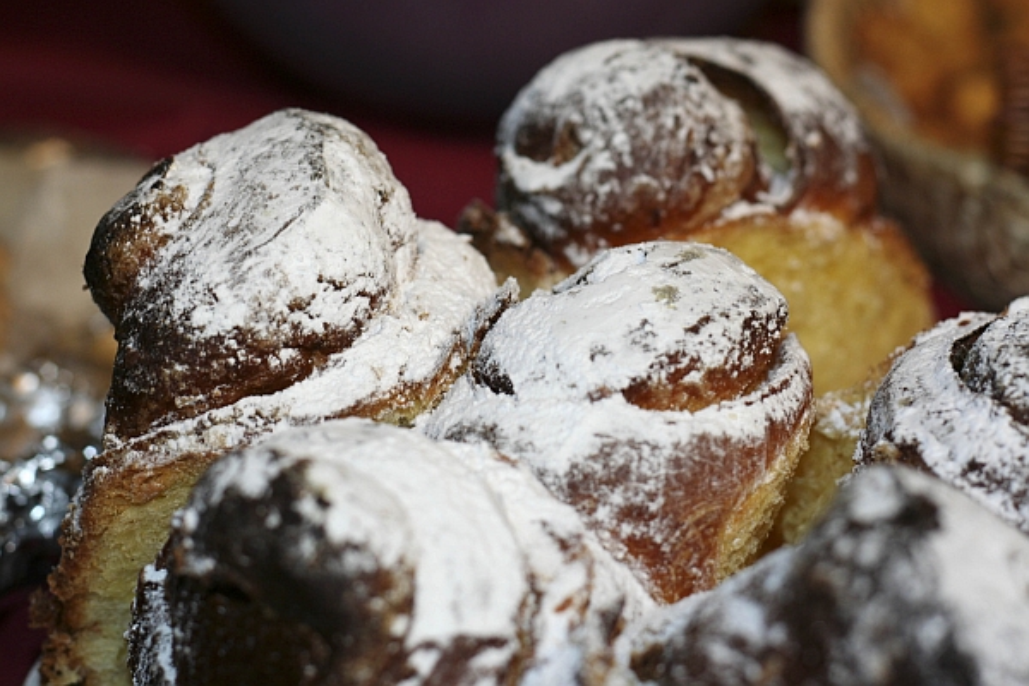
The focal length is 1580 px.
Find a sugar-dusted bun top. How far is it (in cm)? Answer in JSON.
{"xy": [278, 282], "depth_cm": 24.9}
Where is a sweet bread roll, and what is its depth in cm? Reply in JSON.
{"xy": [709, 184], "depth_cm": 32.4}
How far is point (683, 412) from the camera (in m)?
0.24
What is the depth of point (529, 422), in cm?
23.9
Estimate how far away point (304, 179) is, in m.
0.26
